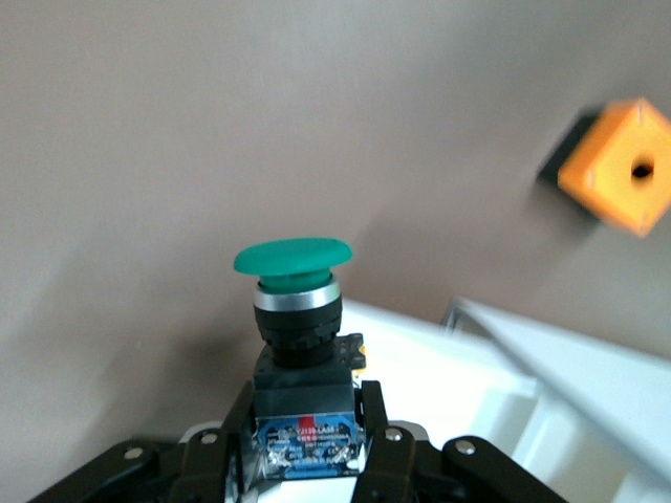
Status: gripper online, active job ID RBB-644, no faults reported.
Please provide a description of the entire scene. A black gripper holds a push-button assembly with a green cap, a silver collar and a blue patterned section beneath it. An orange box with a dark hole and a black base rests on a plain greyish surface at the upper right. A white, open, box-like structure is visible at the lower right.
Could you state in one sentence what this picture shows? The picture shows a black gripper holding a green-capped push button, with an orange box and a white box-like structure nearby.
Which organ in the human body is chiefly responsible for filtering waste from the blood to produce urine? The kidney
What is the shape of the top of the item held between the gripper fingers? Round, like a mushroom cap
Please report the distance between the lens and the orange cube at pixel [621, 165]. No need to be exact. Reply in plain English. The image puts the orange cube at pixel [621, 165] at a depth of 312 mm.
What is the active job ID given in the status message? The active job ID is RBB-644.
If I'm looking through this camera, how far away is pixel [471, 300]? No need to be exact. Reply in plain English. Pixel [471, 300] is at a depth of 394 mm.
Is it more than 200 mm from the camera to pixel [72, 67]? True or false? true
